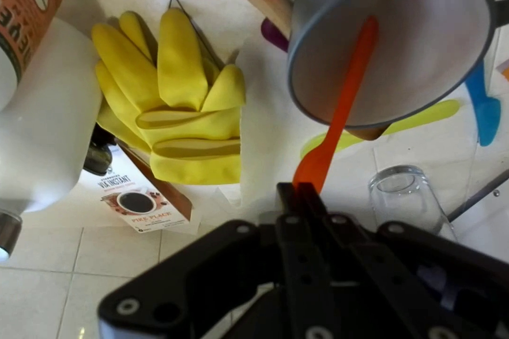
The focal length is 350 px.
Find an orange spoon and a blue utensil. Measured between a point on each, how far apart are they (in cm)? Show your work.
Orange spoon: at (313, 168), depth ≈ 17.0 cm
Blue utensil: at (486, 105), depth ≈ 32.7 cm
Offset across the image ≈ 21.0 cm
Depth offset = 32.7 − 17.0 = 15.7 cm
Distance = √(offset across the image² + depth offset²) = √(21.0² + 15.7²) = 26.2 cm
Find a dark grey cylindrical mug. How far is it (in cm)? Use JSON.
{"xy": [436, 32], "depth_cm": 17.5}
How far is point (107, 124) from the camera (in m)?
0.284
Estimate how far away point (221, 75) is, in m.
0.242
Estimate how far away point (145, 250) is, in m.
0.495
